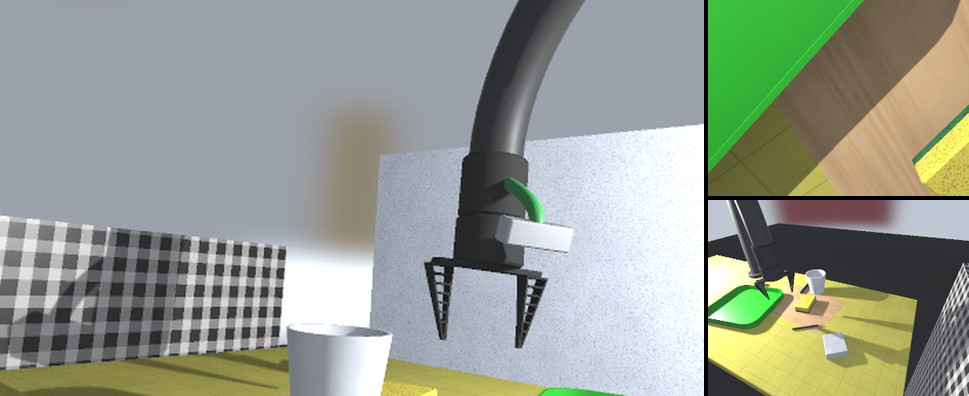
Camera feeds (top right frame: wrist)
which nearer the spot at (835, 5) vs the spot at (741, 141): the spot at (835, 5)
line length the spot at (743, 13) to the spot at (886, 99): 93 mm
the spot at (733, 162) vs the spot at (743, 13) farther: the spot at (733, 162)
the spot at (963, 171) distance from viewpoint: 164 mm
